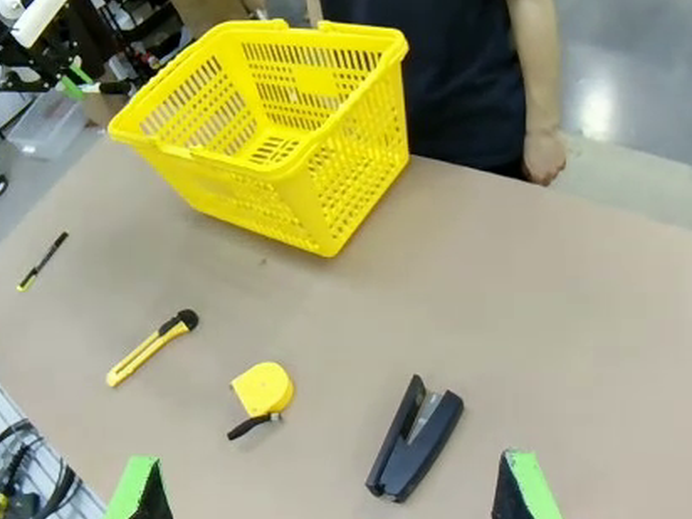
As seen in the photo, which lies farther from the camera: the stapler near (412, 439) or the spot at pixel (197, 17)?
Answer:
spot at pixel (197, 17)
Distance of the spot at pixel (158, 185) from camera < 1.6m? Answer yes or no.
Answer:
yes
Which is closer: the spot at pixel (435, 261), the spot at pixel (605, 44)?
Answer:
spot at pixel (435, 261)
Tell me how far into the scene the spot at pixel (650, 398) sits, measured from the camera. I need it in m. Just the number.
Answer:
0.512
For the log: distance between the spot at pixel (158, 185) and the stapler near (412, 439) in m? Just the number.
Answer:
0.653
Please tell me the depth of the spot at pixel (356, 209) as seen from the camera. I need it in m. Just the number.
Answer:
0.738
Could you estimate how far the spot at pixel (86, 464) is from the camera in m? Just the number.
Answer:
0.664
